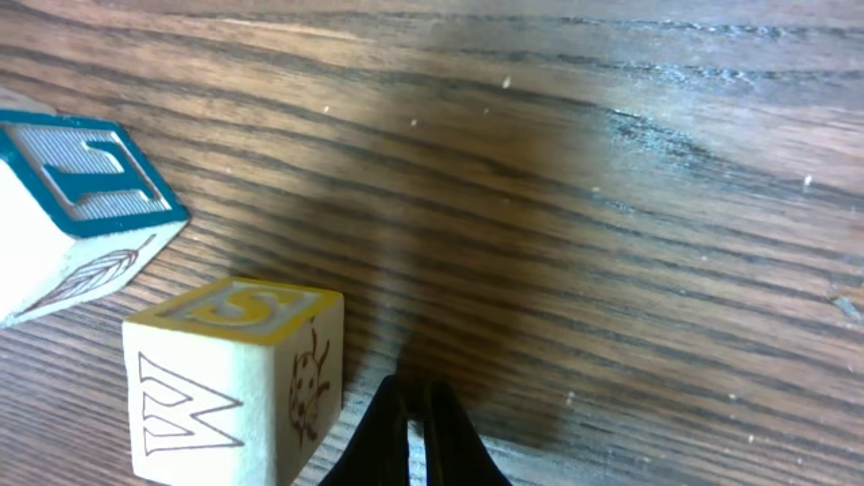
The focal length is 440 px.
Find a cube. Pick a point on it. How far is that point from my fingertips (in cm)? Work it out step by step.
Where the fingertips would meet: at (427, 402), depth ≈ 9.5 cm
Cube: at (232, 350), depth ≈ 7.0 cm
Forward = object depth - fingertip depth = 7.0 - 9.5 = -2.5 cm
Right of the fingertips ≈ -3.1 cm
Down from the fingertips ≈ -1.7 cm
Total distance = √(forward² + right² + down²) = √((-2.5)² + (-3.1)² + (-1.7)²) = 4.3 cm
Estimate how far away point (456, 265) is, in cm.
9.2
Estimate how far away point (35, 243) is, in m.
0.08
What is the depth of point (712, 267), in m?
0.08
